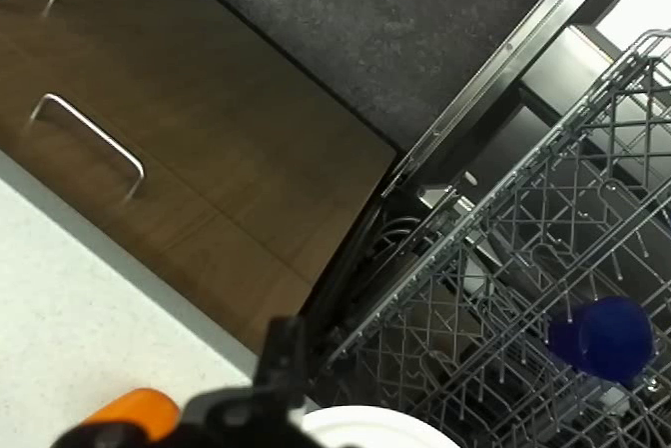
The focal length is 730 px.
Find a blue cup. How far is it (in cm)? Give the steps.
Position in the image: (601, 342)
Edges: (557, 318), (654, 351)
Size in the image = √((654 - 557)² + (351 - 318)²) = 102 px
True size ≈ 8.9 cm
Depth = focal length × true size / size in the image = 730 × 8.9 / 102 = 63.7 cm
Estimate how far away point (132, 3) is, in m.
0.974
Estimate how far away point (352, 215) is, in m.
0.904
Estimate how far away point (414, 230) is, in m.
1.041
